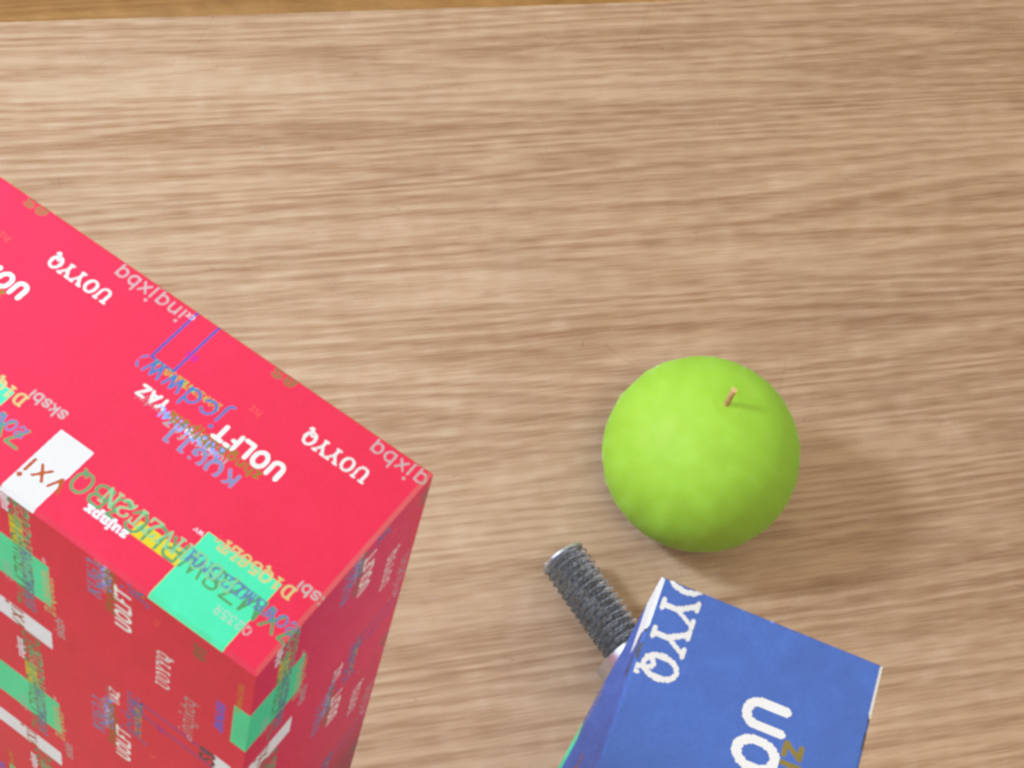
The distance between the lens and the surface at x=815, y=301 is 81.6 cm.
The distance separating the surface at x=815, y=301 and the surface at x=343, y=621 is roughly 51.4 cm.
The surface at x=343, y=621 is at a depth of 34.2 cm.
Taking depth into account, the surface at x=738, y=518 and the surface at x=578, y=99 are 27.7 cm apart.
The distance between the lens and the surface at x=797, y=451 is 69.3 cm.
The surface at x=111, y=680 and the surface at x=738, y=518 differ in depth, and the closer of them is the surface at x=111, y=680.
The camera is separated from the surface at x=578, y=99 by 86.2 cm.
